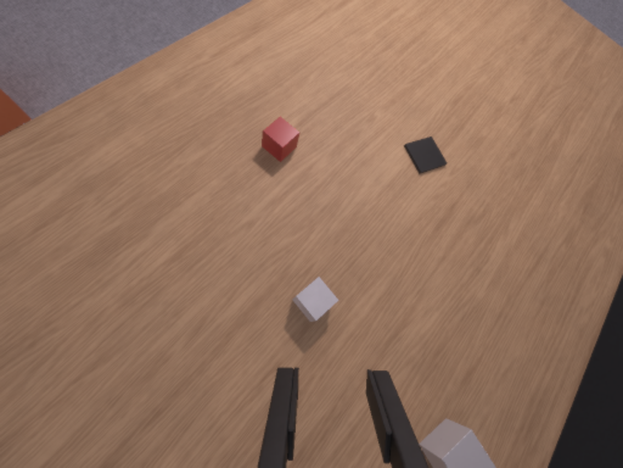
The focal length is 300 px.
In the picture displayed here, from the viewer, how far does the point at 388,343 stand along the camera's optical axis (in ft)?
1.280

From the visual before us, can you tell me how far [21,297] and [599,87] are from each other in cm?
107.9

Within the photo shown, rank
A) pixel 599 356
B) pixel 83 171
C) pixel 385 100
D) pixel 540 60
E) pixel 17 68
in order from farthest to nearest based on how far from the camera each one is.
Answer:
pixel 17 68 → pixel 540 60 → pixel 599 356 → pixel 385 100 → pixel 83 171

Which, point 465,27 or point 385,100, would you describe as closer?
point 385,100

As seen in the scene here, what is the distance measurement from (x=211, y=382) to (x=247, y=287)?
11.3 cm

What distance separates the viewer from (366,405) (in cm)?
36.2

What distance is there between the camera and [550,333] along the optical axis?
44.0 cm

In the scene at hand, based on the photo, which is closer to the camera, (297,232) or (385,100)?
(297,232)

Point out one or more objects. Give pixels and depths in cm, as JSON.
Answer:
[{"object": "tile", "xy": [425, 155], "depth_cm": 49.2}, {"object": "block", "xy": [315, 300], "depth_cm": 35.3}, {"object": "cube", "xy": [454, 447], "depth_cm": 32.1}]

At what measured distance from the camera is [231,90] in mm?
467

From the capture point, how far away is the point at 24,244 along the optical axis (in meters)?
0.346

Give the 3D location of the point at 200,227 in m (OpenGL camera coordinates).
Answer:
(-0.146, 0.009, -0.391)

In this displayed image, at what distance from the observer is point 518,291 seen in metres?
0.452

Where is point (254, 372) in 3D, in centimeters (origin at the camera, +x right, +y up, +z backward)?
(-6.6, -16.2, -35.0)

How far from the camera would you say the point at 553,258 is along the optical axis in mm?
483

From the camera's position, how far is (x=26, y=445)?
292mm

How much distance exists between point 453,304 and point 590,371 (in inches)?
16.43

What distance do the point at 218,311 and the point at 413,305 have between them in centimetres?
25.9
